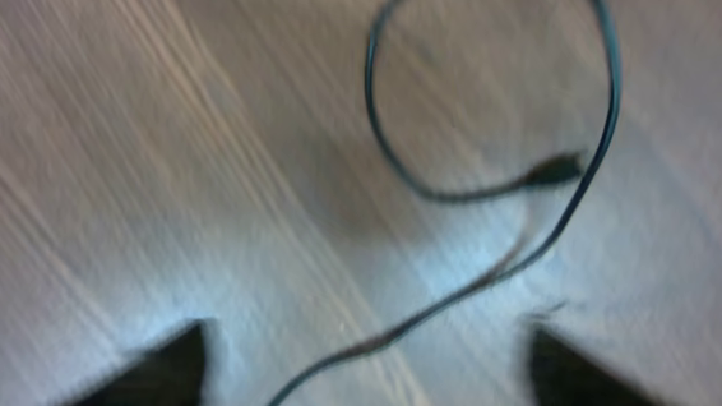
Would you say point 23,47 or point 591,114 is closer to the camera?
point 591,114

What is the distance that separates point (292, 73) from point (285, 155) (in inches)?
2.12

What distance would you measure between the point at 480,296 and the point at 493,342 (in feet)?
0.11

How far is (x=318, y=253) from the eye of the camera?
28.0 cm

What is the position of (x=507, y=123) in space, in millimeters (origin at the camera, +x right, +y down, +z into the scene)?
(94, -51, 263)

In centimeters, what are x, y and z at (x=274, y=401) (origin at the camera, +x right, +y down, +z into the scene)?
(-5.9, 13.7, 29.0)

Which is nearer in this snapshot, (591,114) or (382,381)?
(591,114)

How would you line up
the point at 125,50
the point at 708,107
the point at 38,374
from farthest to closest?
the point at 38,374 → the point at 125,50 → the point at 708,107

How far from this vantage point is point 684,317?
261 millimetres

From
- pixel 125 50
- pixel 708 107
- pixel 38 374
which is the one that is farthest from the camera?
pixel 38 374

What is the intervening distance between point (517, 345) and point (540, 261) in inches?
2.29

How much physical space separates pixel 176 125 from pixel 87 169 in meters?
0.07

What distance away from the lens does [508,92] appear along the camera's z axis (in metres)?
0.26

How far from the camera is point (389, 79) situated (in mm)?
267

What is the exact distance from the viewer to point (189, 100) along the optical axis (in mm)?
280

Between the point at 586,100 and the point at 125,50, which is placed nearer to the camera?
the point at 586,100

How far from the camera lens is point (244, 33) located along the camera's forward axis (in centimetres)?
27.3

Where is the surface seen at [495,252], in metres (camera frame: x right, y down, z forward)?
(0.088, 0.032, 0.269)

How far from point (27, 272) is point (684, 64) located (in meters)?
0.46

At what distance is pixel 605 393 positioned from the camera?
71mm

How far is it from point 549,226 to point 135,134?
283mm

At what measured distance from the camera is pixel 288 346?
0.29m

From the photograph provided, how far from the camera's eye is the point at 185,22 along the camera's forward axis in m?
0.28
